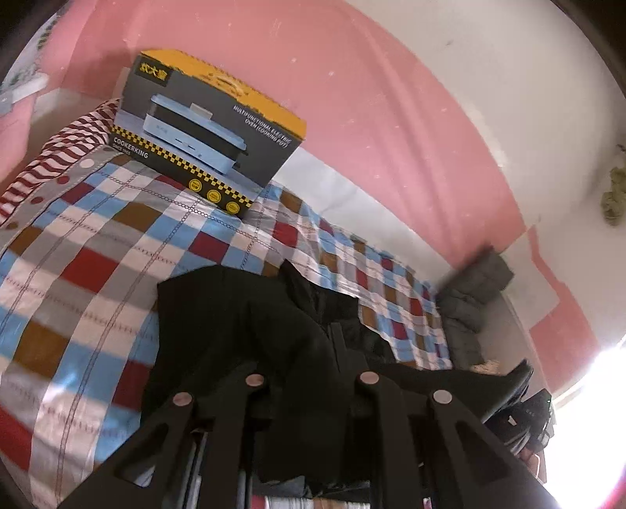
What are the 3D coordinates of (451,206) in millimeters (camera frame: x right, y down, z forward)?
(547, -241, 792)

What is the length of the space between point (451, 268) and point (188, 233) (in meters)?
1.101

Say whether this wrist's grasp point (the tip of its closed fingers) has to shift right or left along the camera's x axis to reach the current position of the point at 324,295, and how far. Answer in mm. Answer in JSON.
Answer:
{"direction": "right", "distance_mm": 32}

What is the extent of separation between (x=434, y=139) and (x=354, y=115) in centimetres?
27.6

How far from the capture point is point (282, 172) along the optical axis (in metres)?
0.700

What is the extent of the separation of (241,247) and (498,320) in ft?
4.561

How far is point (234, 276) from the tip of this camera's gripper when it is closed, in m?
0.285

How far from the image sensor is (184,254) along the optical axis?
403mm

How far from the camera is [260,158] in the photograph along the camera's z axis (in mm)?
451

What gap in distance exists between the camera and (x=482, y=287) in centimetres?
101.1

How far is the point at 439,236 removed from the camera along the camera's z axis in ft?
2.934

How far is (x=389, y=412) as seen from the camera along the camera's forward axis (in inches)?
2.53

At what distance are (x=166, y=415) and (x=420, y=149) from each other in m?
0.833

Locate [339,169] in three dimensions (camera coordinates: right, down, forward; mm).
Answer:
(91, -308, 703)

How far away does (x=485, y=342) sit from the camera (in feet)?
3.497

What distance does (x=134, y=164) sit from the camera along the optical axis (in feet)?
1.311

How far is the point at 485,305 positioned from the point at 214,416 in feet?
5.057

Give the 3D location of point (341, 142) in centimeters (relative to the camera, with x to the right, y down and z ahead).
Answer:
(9.4, -37.4, 64.1)

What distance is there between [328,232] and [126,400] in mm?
703

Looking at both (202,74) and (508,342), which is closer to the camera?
(202,74)

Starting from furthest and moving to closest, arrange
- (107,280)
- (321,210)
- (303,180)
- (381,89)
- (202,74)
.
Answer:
(321,210), (303,180), (381,89), (202,74), (107,280)

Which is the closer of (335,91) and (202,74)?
(202,74)

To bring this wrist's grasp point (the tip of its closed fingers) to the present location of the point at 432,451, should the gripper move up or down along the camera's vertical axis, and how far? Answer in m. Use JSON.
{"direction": "down", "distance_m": 0.024}

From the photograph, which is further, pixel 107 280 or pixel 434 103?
pixel 434 103

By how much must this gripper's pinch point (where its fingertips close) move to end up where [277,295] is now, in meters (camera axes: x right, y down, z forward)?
(-0.057, 0.012, 0.300)

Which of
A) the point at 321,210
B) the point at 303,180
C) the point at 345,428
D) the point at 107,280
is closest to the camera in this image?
the point at 345,428

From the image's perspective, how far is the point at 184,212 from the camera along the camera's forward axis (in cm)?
44.6
